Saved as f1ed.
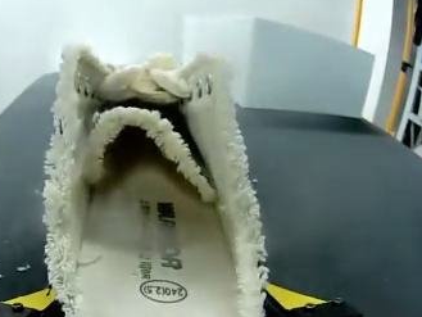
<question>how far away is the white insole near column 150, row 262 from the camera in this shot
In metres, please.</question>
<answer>0.099</answer>
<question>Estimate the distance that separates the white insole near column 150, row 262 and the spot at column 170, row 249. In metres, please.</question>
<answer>0.011</answer>
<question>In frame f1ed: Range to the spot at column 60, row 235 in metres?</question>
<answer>0.079</answer>
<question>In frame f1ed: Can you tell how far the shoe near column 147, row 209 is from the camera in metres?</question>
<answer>0.129</answer>
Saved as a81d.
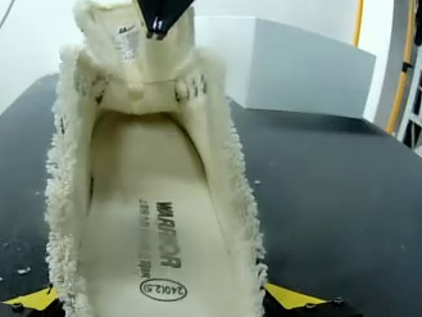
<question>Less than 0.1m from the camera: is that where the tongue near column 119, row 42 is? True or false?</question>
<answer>False.</answer>
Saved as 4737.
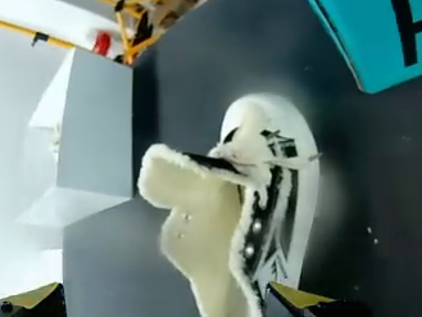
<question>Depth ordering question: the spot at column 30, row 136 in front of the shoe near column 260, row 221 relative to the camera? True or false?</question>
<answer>False.</answer>
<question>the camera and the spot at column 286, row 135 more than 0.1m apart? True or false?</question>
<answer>True.</answer>
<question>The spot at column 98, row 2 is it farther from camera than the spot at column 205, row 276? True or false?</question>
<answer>True.</answer>
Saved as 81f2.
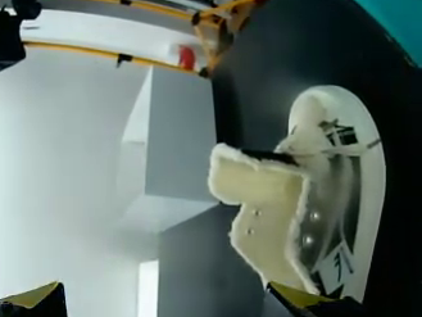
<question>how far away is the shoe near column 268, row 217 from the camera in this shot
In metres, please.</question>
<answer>0.243</answer>
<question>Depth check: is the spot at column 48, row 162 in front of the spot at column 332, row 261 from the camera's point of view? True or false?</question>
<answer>False.</answer>
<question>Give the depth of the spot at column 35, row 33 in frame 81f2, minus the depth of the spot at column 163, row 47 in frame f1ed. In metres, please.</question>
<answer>0.261</answer>
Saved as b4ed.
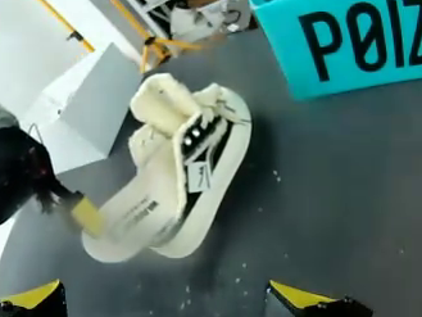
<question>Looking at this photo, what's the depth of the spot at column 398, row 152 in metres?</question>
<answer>0.261</answer>
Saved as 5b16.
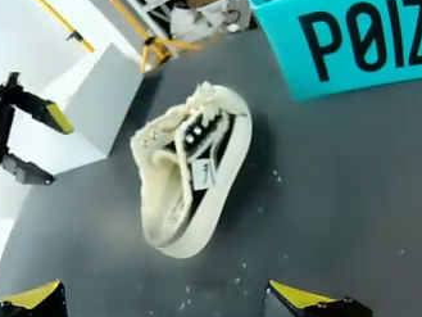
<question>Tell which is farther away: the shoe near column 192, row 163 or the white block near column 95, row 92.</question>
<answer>white block</answer>
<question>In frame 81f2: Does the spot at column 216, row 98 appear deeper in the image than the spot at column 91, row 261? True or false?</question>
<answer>False.</answer>
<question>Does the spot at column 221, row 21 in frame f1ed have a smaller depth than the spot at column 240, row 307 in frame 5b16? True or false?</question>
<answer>False.</answer>
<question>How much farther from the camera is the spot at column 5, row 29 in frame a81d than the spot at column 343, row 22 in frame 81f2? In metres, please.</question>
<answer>0.838</answer>
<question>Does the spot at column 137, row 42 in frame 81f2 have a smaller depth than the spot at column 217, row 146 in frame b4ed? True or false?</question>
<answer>False.</answer>
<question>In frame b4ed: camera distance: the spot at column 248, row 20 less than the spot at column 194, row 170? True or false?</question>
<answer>False.</answer>
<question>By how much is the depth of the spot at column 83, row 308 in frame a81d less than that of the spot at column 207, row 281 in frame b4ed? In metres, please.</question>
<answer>0.214</answer>
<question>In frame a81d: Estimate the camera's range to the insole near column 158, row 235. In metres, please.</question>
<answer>0.120</answer>
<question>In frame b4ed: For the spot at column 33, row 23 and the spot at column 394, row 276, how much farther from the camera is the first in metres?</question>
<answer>1.356</answer>
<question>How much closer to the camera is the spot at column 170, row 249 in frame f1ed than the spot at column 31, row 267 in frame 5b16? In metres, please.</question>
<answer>0.354</answer>
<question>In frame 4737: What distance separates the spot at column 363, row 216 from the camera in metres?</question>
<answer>0.210</answer>
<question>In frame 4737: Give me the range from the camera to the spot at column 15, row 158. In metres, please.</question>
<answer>1.302</answer>
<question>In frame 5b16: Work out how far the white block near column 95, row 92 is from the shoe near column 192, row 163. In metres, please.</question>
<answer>0.371</answer>
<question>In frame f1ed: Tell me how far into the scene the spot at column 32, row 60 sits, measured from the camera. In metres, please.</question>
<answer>1.269</answer>
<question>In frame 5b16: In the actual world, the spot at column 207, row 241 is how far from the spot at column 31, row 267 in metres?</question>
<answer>0.439</answer>
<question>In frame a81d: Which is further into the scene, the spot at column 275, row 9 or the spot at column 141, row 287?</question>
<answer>spot at column 275, row 9</answer>
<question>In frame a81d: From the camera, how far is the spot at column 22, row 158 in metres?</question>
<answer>0.210</answer>
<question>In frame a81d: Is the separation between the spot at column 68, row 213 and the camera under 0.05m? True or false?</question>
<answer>False.</answer>
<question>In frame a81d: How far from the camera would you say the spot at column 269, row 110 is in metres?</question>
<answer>0.422</answer>
